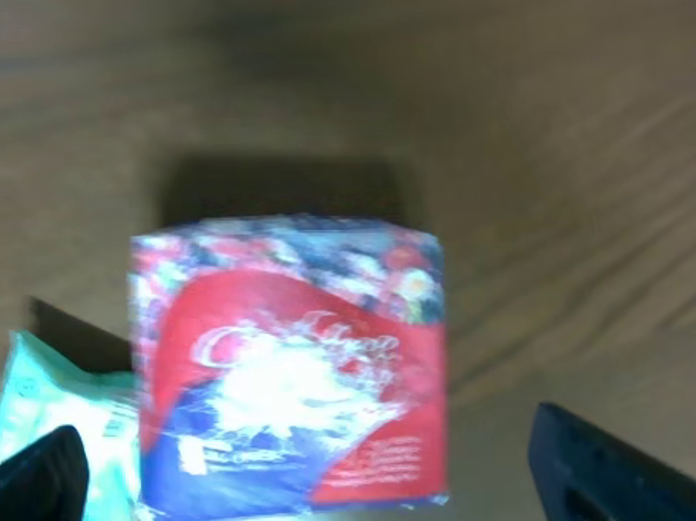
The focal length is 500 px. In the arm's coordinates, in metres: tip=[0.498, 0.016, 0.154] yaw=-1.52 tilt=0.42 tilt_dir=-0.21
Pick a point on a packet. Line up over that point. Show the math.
Packet: pixel (288, 305)
Going straight down, the gripper lands at: (269, 372)
Gap right in the picture: about 0.006 m
Gap up in the picture: about 0.023 m
Picture right, in the arm's axes = (cos(yaw), sin(yaw)) = (cos(-1.52), sin(-1.52)) = (0.051, -0.999)
Picture up, in the arm's axes = (-sin(yaw), cos(yaw)) = (0.999, 0.051)
Move = gap right * picture right + gap up * picture up = 0.006 * (0.051, -0.999) + 0.023 * (0.999, 0.051) = (0.023, -0.005) m
New position = tip + move = (0.498, 0.016) + (0.023, -0.005) = (0.521, 0.011) m
Length of the move = sqrt(0.023^2 + (-0.005)^2) = 0.024 m
Lined up before moving (within 0.02 m)? 0.024 >= 0.02, so no
